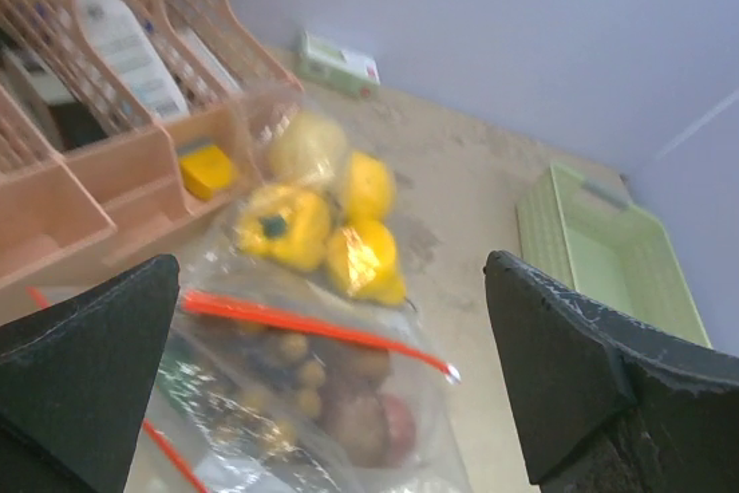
Determine whether the yellow pepper near [285, 219] is narrower than 0.1 m.
Answer:
yes
Please compute the straight-line distance between the red zip strip near [196, 302] and the yellow pepper near [285, 219]. Answer in a sentence.
Answer:
In the real scene, the red zip strip near [196, 302] and the yellow pepper near [285, 219] are separated by 0.122 m, point to point.
What's nearer the camera in this picture, the yellow pepper near [285, 219] or the red zip strip near [196, 302]? Answer in a sentence.
Answer:
Looking at the yellow pepper near [285, 219] and the red zip strip near [196, 302], what sits nearer the lens is the red zip strip.
